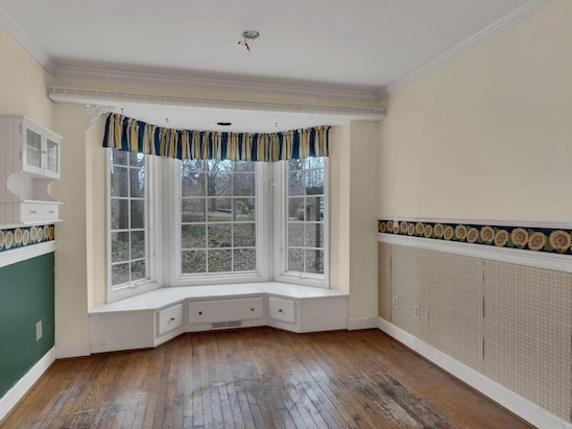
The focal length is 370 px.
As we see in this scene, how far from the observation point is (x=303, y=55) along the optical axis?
2.99 meters

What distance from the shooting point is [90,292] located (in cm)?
341

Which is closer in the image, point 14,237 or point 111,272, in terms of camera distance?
point 14,237

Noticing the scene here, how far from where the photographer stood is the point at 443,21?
247 cm

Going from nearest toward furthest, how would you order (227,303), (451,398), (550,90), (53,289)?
(550,90)
(451,398)
(53,289)
(227,303)

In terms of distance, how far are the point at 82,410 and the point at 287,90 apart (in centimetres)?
315

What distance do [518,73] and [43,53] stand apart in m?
3.46

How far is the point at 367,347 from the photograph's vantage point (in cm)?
357

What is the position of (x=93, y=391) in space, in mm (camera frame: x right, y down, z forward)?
(-1429, 1316, 2720)

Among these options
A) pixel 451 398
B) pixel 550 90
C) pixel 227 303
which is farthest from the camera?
pixel 227 303

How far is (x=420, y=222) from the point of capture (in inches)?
132

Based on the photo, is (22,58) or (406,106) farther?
(406,106)

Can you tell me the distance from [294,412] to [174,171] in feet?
10.0

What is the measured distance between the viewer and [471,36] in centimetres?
267

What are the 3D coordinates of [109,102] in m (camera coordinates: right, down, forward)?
(-1.58, -1.00, 3.27)

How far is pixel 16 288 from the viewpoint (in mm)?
2545

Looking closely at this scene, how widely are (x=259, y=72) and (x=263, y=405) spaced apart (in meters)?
2.73

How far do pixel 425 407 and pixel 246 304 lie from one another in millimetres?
2120

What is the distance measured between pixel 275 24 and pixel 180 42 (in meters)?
0.76

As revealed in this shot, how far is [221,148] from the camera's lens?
448 cm

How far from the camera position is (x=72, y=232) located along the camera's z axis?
326 centimetres

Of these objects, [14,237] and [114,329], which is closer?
[14,237]

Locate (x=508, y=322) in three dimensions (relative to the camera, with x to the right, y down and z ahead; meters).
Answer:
(1.48, 0.71, 2.45)
